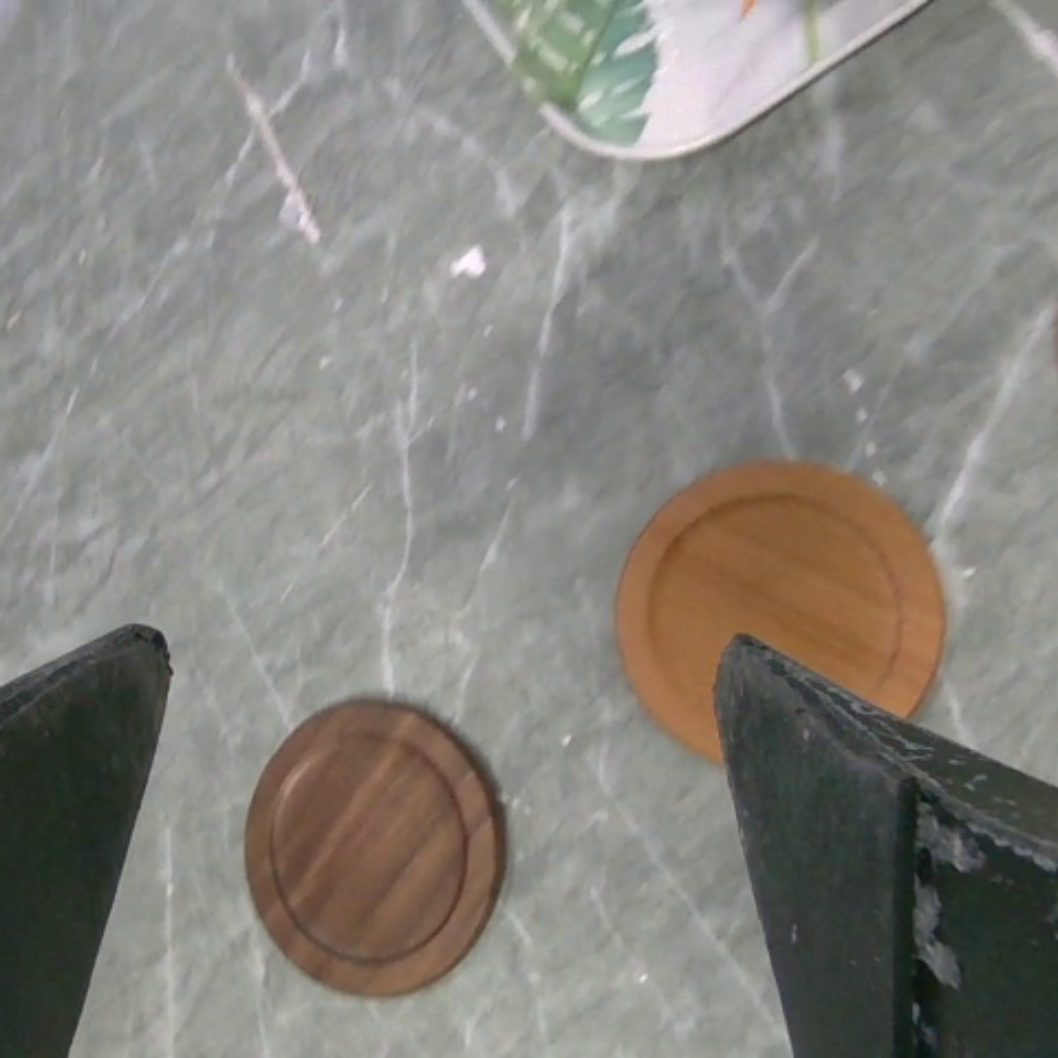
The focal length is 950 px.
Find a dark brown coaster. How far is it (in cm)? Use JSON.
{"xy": [375, 821], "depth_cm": 30.0}
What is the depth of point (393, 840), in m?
0.297
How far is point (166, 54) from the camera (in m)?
0.409
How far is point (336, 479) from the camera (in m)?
0.337
